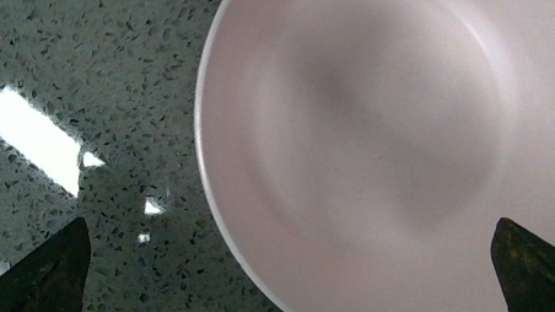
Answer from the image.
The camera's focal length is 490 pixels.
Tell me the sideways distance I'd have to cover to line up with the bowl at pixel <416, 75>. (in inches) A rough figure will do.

right by 2 in

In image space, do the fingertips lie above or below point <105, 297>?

above

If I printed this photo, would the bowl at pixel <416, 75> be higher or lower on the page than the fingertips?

higher

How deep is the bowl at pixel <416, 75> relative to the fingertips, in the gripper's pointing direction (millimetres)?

73 mm

